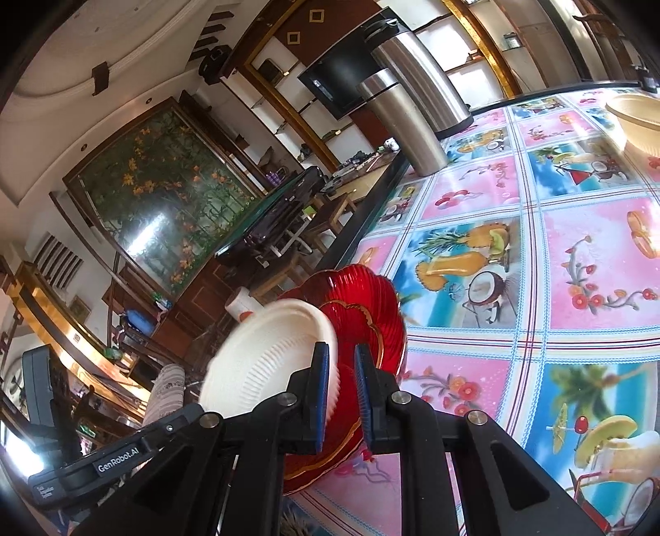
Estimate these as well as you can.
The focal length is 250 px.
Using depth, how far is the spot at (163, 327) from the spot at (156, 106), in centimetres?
293.5 cm.

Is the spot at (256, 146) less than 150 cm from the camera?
No.

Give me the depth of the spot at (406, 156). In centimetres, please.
37.2 cm.

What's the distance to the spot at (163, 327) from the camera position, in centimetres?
218.6 cm.

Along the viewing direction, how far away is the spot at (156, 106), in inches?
83.9 in.

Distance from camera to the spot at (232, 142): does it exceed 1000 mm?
Yes.

